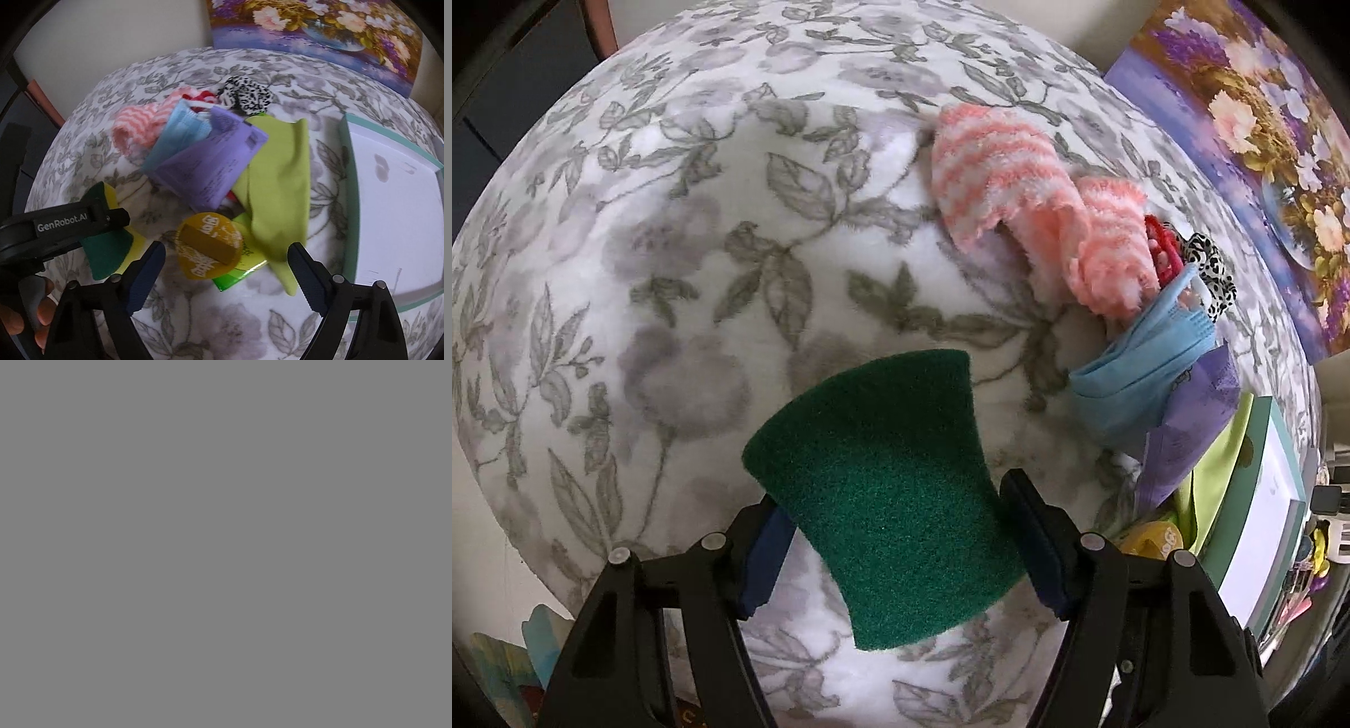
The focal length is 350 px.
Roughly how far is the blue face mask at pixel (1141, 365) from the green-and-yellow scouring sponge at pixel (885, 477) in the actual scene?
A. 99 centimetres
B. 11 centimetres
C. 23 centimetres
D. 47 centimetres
B
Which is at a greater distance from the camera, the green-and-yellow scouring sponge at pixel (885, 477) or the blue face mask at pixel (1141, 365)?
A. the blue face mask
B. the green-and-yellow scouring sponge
A
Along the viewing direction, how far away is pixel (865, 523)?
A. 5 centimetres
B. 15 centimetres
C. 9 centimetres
C
